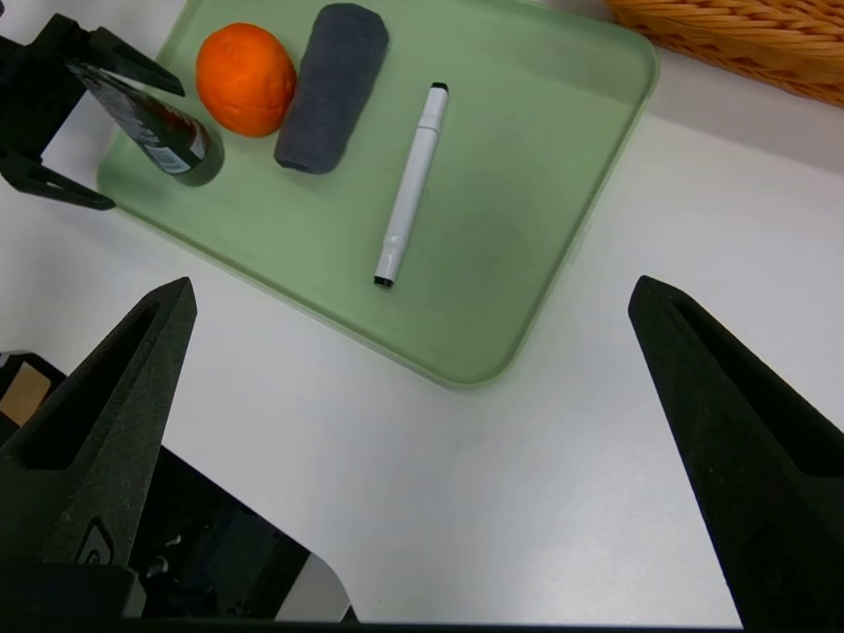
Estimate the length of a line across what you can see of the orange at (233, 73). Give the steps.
True span ≈ 7.0 cm
Opposite edges: (197, 58), (291, 98)
Apparent span = √((291 - 197)² + (98 - 58)²) = 102 px
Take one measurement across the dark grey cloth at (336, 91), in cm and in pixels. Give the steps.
True span ≈ 5.1 cm
Opposite edges: (298, 78), (366, 101)
Apparent span = √((366 - 298)² + (101 - 78)²) = 72 px
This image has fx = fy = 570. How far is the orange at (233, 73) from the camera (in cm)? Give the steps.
Distance = focal length × true span / apparent span = 570 × 7.0 / 102 = 39.1 cm
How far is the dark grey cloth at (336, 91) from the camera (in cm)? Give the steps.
Distance = focal length × true span / apparent span = 570 × 5.1 / 72 = 40.4 cm
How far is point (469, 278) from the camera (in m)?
0.389
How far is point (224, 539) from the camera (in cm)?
51.7
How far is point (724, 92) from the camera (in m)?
0.366
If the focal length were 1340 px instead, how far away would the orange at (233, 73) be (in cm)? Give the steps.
Distance = focal length × true span / apparent span = 1340 × 7.0 / 102 = 92.0 cm
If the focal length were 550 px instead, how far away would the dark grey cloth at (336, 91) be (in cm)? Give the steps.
Distance = focal length × true span / apparent span = 550 × 5.1 / 72 = 39.0 cm
